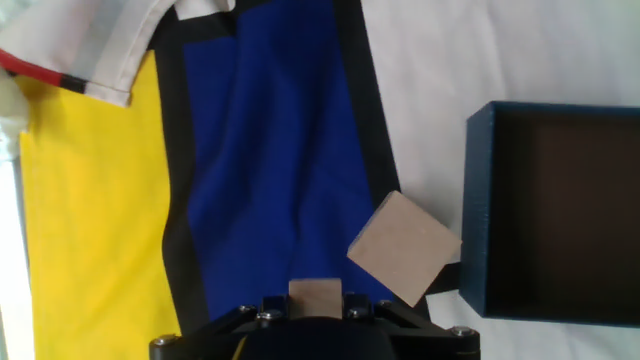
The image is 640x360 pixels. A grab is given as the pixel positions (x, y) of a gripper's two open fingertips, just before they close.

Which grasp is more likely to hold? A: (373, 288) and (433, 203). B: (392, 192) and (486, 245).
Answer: A

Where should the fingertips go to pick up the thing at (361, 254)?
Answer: [[358, 211], [443, 276]]

